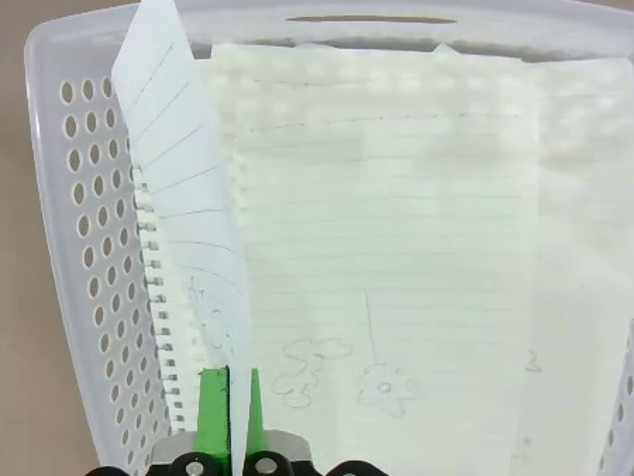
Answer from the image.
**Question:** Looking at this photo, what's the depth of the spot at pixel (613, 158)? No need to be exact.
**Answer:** 0.16 metres

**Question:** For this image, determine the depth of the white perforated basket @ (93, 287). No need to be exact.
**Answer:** 0.18 metres

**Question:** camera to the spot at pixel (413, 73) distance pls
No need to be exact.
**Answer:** 0.17 metres

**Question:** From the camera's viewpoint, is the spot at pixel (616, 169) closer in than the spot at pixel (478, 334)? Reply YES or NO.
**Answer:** YES

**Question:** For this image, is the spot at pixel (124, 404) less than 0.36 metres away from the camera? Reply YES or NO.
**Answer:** YES

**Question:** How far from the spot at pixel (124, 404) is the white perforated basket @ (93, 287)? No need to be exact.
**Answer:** 0.06 metres

